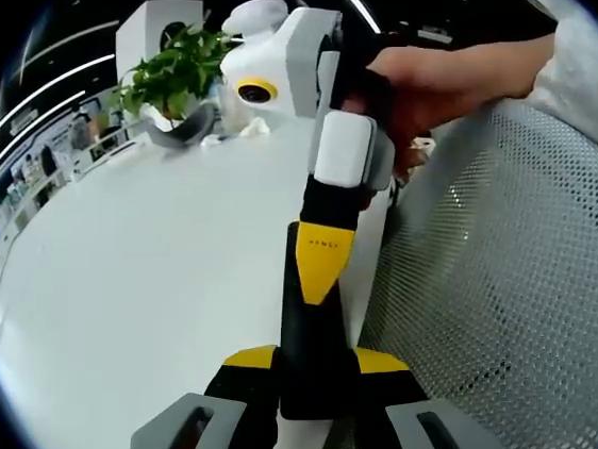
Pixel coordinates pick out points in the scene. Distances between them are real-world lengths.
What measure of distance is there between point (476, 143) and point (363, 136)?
0.349ft

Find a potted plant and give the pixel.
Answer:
(179, 73)

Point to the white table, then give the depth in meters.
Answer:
(126, 270), 0.180 meters

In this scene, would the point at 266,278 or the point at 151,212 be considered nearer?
the point at 266,278

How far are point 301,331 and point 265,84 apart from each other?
14.9 centimetres

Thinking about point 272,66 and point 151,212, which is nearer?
point 272,66

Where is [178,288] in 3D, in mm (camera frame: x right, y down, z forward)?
(-102, 52, 164)

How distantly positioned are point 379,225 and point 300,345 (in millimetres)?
144

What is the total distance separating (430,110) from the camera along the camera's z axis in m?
0.107

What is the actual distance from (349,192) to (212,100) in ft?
1.810

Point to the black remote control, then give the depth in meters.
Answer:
(312,334), 0.111 meters

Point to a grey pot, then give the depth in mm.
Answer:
(184, 130), 485 mm

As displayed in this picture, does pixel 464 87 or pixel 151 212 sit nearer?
pixel 464 87

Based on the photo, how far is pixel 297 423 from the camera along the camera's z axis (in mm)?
86

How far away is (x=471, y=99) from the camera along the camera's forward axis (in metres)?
0.097

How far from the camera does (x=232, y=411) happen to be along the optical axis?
4.9 centimetres

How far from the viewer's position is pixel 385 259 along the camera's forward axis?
0.623 feet

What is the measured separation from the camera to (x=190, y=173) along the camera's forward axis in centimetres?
34.0

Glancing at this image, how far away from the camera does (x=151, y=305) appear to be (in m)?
0.150

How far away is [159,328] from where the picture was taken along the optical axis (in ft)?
0.440

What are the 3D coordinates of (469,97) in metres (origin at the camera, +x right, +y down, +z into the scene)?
(0.107, -0.085, 0.096)
